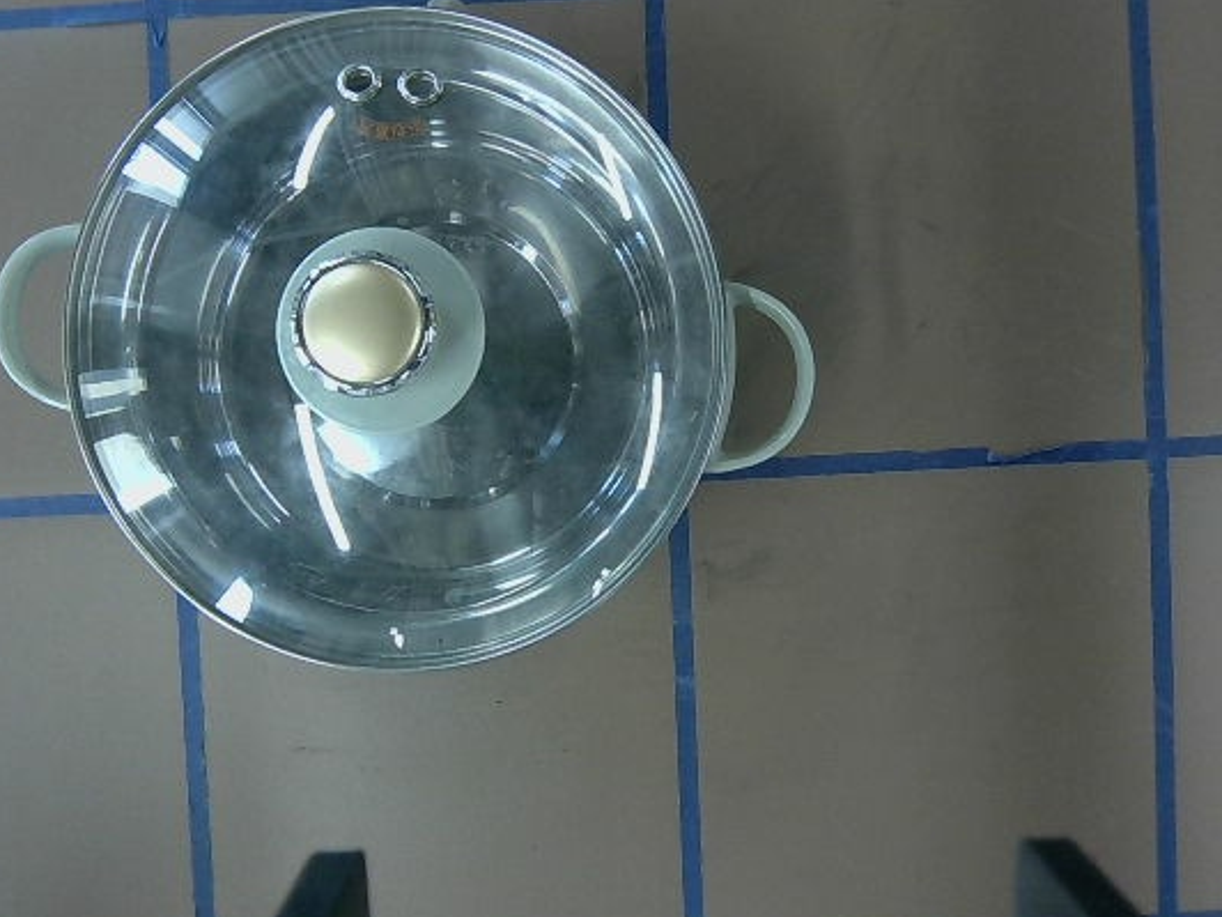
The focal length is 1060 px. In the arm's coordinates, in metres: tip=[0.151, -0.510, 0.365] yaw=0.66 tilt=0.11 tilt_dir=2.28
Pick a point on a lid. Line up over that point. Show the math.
Lid: at (403, 334)
Where the gripper would land: (637, 605)
Gap right in the image ≈ -0.073 m
Gap up in the image ≈ 0.105 m
Image right, in the arm's axes = (cos(yaw), sin(yaw)) = (cos(0.66), sin(0.66)) = (0.790, 0.613)
Image up, in the arm's axes = (-sin(yaw), cos(yaw)) = (-0.613, 0.790)
Move = gap right × image right + gap up × image up = -0.073 × (0.790, 0.613) + 0.105 × (-0.613, 0.790) = (-0.122, 0.038) m
New position = tip + move = (0.151, -0.510) + (-0.122, 0.038) = (0.029, -0.472) m
Distance to move = √((-0.122)² + 0.038²) = 0.128 m
Lined up before moving (within 0.02 m)? 0.128 ≥ 0.02, so no
